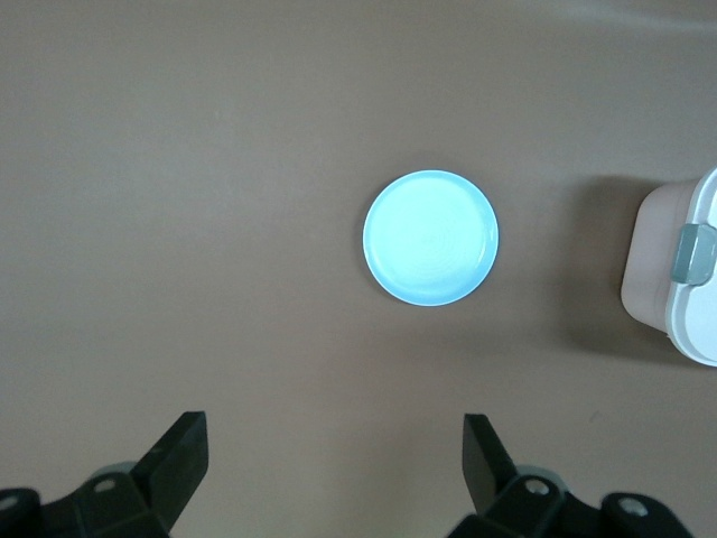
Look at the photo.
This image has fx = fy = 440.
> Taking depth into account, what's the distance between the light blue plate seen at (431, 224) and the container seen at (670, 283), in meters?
0.293
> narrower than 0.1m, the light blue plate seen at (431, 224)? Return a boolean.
False
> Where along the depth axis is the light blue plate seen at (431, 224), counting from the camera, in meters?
0.605
